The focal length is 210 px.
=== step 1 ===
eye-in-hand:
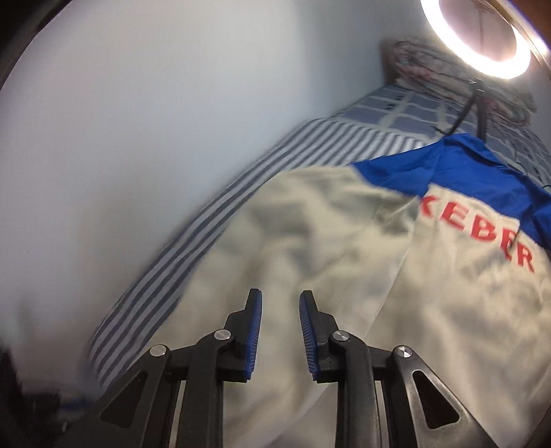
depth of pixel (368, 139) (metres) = 0.411
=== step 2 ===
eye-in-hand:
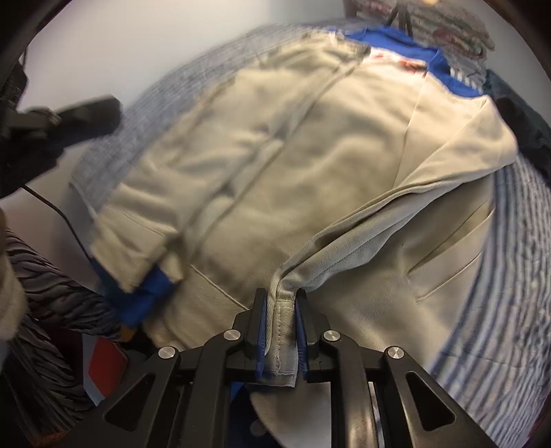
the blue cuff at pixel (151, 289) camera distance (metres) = 0.143
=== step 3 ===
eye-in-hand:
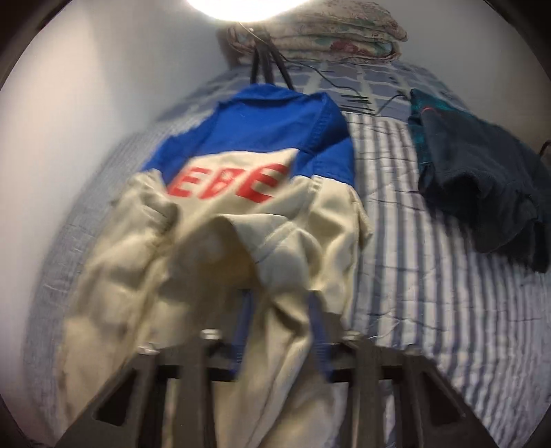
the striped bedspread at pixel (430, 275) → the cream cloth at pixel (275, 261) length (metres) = 0.164
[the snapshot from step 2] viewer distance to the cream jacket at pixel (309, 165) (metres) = 0.171
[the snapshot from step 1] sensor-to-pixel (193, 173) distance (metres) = 0.348
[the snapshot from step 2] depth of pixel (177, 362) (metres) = 0.067
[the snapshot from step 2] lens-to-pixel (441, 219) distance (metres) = 0.137
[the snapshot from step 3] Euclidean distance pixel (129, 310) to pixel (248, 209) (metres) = 0.171
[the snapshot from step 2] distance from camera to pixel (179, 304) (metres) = 0.150
